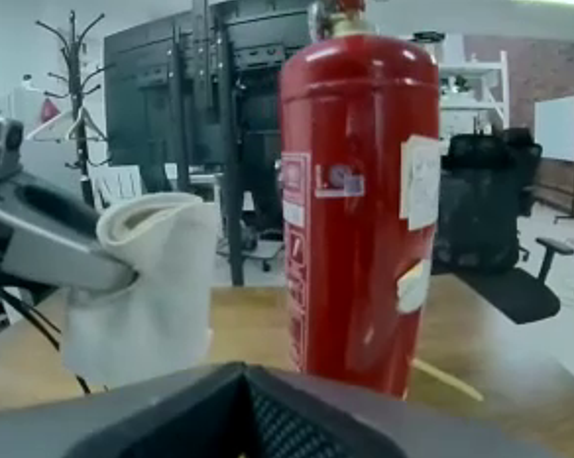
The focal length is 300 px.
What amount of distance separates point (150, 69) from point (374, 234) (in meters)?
1.321

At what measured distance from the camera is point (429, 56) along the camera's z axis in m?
0.176

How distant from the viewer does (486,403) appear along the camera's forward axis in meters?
0.333

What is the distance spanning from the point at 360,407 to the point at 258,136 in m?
1.121

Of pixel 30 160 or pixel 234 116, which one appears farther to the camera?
pixel 30 160

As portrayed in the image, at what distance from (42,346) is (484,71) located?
4111mm

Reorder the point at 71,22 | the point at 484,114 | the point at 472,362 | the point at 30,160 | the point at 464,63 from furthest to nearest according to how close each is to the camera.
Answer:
the point at 484,114 → the point at 464,63 → the point at 30,160 → the point at 71,22 → the point at 472,362

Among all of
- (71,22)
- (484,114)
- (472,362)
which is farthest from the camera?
(484,114)

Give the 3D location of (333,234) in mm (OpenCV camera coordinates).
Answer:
(31, 4, 201)

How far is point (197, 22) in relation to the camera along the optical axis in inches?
37.82

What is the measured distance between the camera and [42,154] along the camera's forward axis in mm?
1285

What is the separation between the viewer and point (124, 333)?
0.540 feet

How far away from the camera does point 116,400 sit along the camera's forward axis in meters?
0.067

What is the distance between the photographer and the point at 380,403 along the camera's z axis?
7.6 cm

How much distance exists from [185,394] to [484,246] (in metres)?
1.667

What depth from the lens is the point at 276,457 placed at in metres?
0.082

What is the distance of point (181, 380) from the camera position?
87mm

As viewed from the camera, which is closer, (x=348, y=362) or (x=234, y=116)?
(x=348, y=362)

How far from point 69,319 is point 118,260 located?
60mm

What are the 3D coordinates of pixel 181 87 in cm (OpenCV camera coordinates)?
(-40.6, -55.9, 103.4)

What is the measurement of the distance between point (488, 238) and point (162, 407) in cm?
168.5

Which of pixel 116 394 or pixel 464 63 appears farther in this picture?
pixel 464 63

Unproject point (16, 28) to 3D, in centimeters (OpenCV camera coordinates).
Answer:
(-201.6, -151.7, 138.6)
